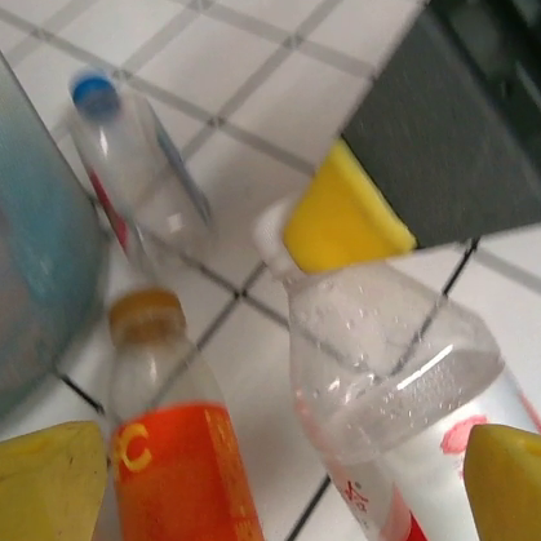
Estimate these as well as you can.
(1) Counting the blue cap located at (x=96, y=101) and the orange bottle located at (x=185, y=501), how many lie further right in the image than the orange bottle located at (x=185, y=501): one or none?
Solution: None.
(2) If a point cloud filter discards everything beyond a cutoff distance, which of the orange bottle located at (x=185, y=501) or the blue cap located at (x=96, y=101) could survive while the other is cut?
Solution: The orange bottle.
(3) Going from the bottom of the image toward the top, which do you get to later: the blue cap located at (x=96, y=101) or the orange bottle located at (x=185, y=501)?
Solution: The blue cap.
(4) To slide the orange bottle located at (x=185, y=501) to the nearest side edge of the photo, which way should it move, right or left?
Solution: Left.
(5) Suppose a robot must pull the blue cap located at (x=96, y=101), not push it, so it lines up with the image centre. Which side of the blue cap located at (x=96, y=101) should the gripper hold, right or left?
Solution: Right.
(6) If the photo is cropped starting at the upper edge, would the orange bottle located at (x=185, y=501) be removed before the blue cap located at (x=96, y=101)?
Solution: No.
